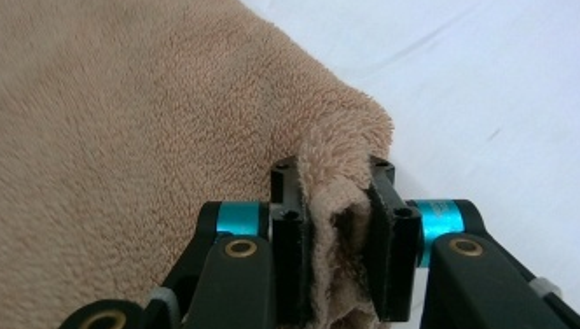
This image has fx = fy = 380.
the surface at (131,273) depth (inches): 4.9
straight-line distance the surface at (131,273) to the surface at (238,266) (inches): 3.0
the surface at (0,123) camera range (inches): 6.9
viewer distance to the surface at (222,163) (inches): 5.7
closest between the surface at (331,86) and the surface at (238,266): surface at (238,266)
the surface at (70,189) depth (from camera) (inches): 6.1
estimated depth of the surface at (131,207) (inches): 5.6
